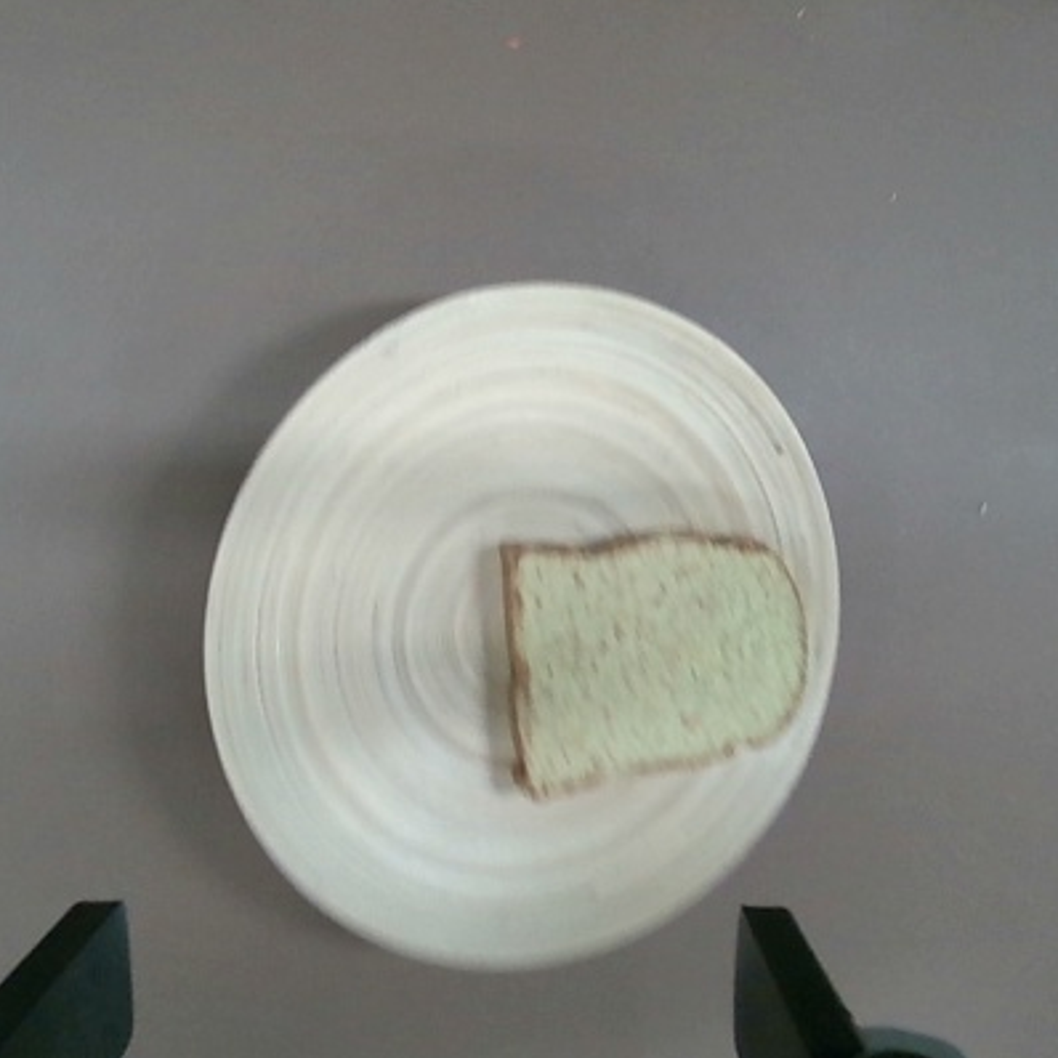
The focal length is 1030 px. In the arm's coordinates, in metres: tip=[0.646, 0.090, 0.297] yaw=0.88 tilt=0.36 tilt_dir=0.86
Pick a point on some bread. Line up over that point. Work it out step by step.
Bread: pixel (657, 647)
Going straight down, the gripper lands at: (236, 678)
Gap right in the picture ≈ 0.192 m
Gap up in the picture ≈ -0.003 m
Picture right, in the arm's axes = (cos(yaw), sin(yaw)) = (cos(0.88), sin(0.88)) = (0.637, 0.771)
Picture up, in the arm's axes = (-sin(yaw), cos(yaw)) = (-0.771, 0.637)
Move = gap right × picture right + gap up × picture up = 0.192 × (0.637, 0.771) + (-0.003) × (-0.771, 0.637) = (0.125, 0.146) m
New position = tip + move = (0.646, 0.090) + (0.125, 0.146) = (0.771, 0.236) m
Distance to move = √(0.125² + 0.146²) = 0.192 m
Lined up already (within 0.02 m)? 0.192 ≥ 0.02, so no
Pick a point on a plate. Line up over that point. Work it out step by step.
Plate: pixel (570, 413)
Going straight down, the gripper lands at: (236, 678)
Gap right in the picture ≈ 0.152 m
Gap up in the picture ≈ 0.106 m
Picture right, in the arm's axes = (cos(yaw), sin(yaw)) = (cos(0.88), sin(0.88)) = (0.637, 0.771)
Picture up, in the arm's axes = (-sin(yaw), cos(yaw)) = (-0.771, 0.637)
Move = gap right × picture right + gap up × picture up = 0.152 × (0.637, 0.771) + 0.106 × (-0.771, 0.637) = (0.015, 0.185) m
New position = tip + move = (0.646, 0.090) + (0.015, 0.185) = (0.661, 0.275) m
Distance to move = √(0.015² + 0.185²) = 0.186 m
Lined up already (within 0.02 m)? 0.186 ≥ 0.02, so no
